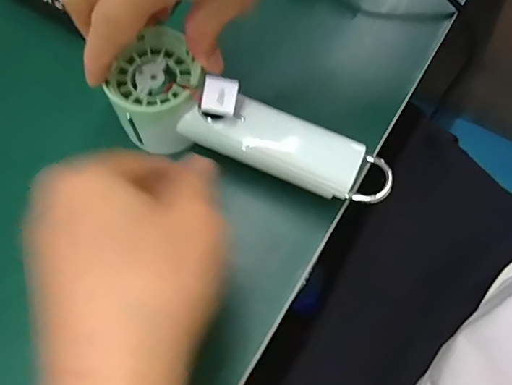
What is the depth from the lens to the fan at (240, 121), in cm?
26.5
